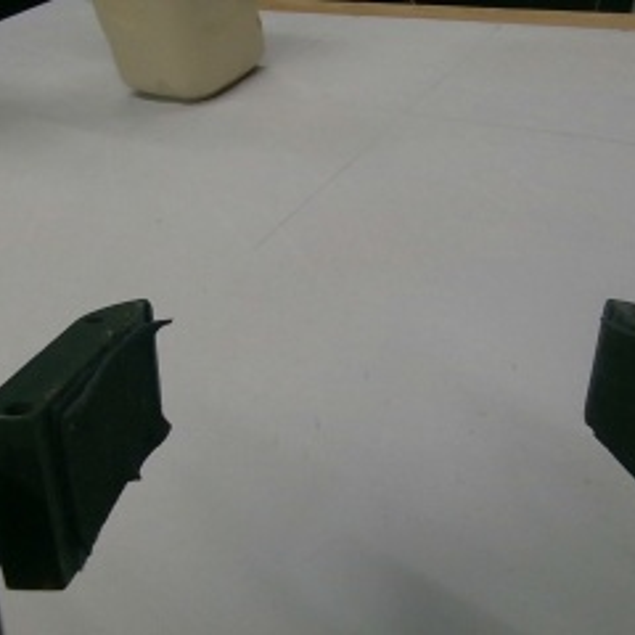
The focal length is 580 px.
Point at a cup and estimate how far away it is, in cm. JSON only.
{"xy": [181, 43], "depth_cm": 33.2}
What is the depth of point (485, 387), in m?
0.172
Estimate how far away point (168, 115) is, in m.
0.354
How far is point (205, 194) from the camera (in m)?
0.276
